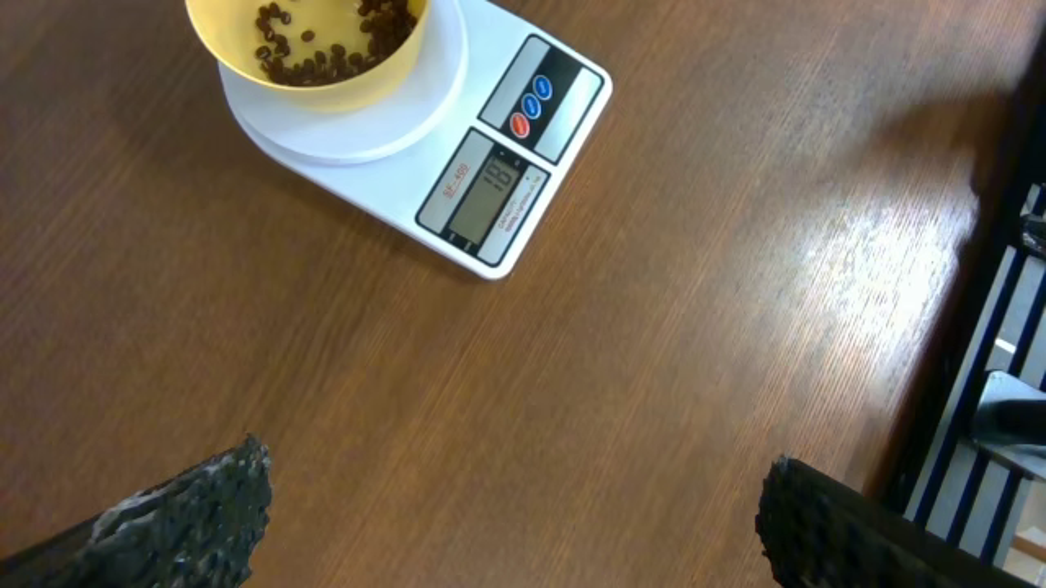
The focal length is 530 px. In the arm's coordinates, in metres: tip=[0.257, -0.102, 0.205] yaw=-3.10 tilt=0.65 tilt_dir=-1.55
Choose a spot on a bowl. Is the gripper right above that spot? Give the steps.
Bowl: pixel (237, 26)
Going straight down, the gripper lands at: (515, 423)
Gap right in the image ~ -0.150 m
Gap up in the image ~ 0.207 m
Image right, in the arm's axes = (cos(yaw), sin(yaw)) = (cos(-3.10), sin(-3.10)) = (-0.999, -0.042)
Image up, in the arm's axes = (-sin(yaw), cos(yaw)) = (0.042, -0.999)
Move = gap right * image right + gap up * image up = -0.150 * (-0.999, -0.042) + 0.207 * (0.042, -0.999) = (0.159, -0.200) m
Target = tip + move = (0.257, -0.102) + (0.159, -0.200) = (0.416, -0.302) m
Length of the move = sqrt(0.159**2 + (-0.200)**2) = 0.256 m
Lined up (within 0.02 m)? 0.256 >= 0.02, so no
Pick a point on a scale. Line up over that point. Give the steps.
Scale: pixel (451, 157)
Going straight down, the gripper lands at: (515, 423)
Gap right in the image ~ -0.039 m
Gap up in the image ~ 0.153 m
Image right, in the arm's axes = (cos(yaw), sin(yaw)) = (cos(-3.10), sin(-3.10)) = (-0.999, -0.042)
Image up, in the arm's axes = (-sin(yaw), cos(yaw)) = (0.042, -0.999)
Move = gap right * image right + gap up * image up = -0.039 * (-0.999, -0.042) + 0.153 * (0.042, -0.999) = (0.045, -0.151) m
Target = tip + move = (0.257, -0.102) + (0.045, -0.151) = (0.302, -0.253) m
Length of the move = sqrt(0.045**2 + (-0.151)**2) = 0.158 m
Lined up before moving (within 0.02 m)? 0.158 >= 0.02, so no
